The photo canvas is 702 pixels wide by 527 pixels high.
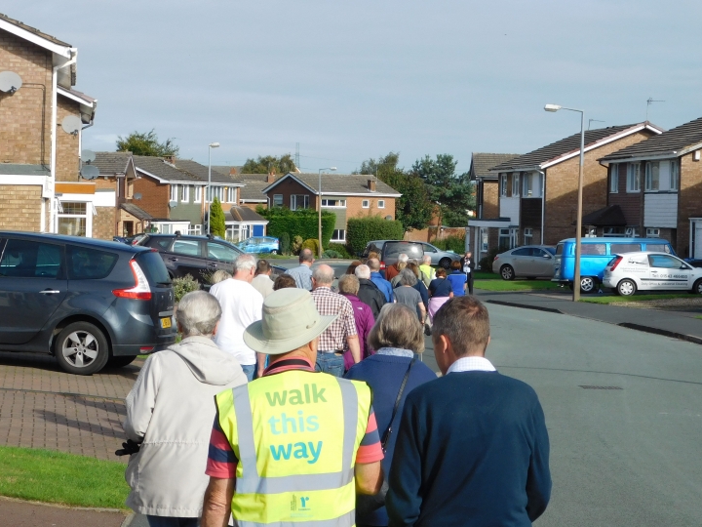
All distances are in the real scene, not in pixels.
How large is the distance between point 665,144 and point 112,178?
1258 inches

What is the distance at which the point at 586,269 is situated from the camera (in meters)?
37.0

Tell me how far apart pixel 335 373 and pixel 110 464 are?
207cm

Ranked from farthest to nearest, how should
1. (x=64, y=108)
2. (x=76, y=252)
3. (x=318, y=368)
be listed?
(x=64, y=108)
(x=76, y=252)
(x=318, y=368)

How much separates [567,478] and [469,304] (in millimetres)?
4896

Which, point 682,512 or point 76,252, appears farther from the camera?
point 76,252

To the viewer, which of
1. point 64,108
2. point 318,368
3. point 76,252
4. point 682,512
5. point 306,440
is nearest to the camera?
point 306,440

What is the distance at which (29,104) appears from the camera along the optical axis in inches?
972

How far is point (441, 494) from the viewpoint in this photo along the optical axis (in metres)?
3.67

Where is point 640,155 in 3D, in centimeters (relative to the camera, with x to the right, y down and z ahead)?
(1370, -510, 4526)

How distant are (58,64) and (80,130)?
5.57 meters

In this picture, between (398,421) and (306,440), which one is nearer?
(306,440)

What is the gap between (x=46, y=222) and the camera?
77.6 feet

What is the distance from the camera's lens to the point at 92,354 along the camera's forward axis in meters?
12.4

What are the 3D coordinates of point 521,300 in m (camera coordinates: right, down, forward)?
(5.98, 1.29, 33.65)

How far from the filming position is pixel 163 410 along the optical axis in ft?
15.0

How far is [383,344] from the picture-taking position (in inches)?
200

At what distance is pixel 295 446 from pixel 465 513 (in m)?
0.72

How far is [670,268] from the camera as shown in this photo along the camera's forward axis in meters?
34.6

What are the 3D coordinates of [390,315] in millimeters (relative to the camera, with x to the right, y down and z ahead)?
(210, 277, 5099)

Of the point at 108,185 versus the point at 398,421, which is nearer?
the point at 398,421

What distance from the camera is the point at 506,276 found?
4593 cm

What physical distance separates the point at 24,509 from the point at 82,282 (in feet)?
20.1
